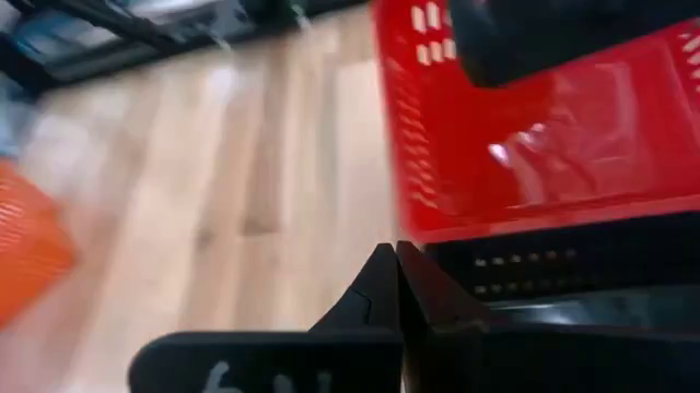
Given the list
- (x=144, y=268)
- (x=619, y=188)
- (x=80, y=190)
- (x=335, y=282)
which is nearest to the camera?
(x=619, y=188)

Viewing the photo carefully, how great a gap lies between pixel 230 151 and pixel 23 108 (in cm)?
40.5

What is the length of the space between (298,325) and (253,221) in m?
0.106

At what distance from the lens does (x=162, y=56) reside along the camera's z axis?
497 mm

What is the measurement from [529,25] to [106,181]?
0.460 metres

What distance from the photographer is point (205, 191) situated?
0.349 meters

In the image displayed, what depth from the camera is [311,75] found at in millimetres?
400

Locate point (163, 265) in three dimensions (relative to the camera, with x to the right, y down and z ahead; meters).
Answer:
(-0.173, 0.061, 0.314)

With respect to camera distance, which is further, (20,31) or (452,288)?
(20,31)

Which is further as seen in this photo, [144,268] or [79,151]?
[79,151]

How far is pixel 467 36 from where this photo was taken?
0.078 meters

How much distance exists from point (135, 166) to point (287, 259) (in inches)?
9.60

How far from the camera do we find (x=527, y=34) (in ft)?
0.243

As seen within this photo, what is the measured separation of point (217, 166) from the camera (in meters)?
0.363

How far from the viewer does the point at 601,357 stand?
0.116 feet

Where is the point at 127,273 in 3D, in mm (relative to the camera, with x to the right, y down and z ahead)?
(-210, 69, 321)

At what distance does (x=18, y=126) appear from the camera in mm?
509
